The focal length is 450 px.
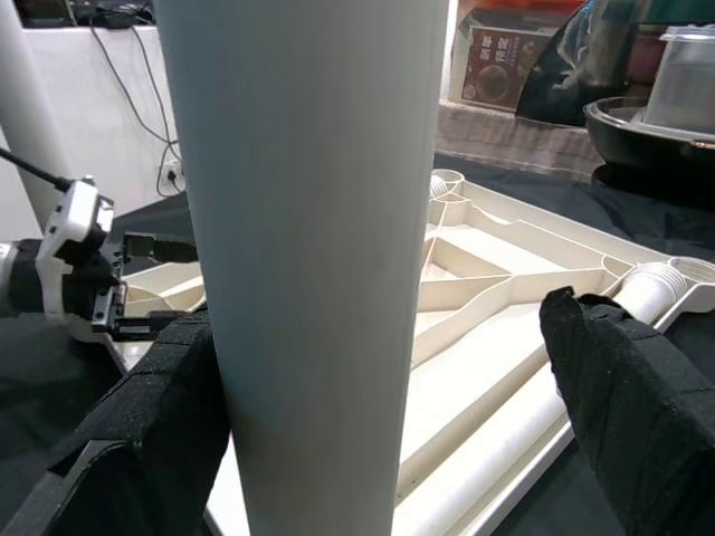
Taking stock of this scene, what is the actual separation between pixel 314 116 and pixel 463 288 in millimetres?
376

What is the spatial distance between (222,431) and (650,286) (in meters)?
0.438

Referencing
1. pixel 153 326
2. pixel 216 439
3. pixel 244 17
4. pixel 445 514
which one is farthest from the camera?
pixel 153 326

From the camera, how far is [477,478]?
24.2 centimetres

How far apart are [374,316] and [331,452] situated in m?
0.027

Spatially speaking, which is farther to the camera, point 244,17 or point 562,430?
point 562,430

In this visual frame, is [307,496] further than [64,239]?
No

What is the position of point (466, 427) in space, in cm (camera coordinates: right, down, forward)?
(6.9, 10.5, 29.1)

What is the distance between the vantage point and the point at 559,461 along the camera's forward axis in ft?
0.894

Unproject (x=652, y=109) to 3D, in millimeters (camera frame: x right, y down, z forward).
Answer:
(454, -240, 695)

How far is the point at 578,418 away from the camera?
0.082m

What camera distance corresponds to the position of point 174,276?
0.403 metres

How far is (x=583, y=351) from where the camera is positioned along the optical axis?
0.268ft

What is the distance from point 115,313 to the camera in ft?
1.057

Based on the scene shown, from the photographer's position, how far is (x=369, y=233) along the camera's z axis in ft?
0.202

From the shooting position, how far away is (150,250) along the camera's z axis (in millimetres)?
389

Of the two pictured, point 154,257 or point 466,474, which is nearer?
point 466,474

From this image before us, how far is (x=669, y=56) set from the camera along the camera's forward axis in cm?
67.2

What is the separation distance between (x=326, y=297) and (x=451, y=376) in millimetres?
295

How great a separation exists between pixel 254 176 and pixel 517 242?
51.8cm

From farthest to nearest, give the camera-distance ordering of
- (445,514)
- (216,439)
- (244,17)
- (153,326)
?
(153,326) > (445,514) > (216,439) > (244,17)

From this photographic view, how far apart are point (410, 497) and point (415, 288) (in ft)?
0.654

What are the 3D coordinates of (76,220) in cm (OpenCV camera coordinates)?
(-18.4, -2.9, 29.1)
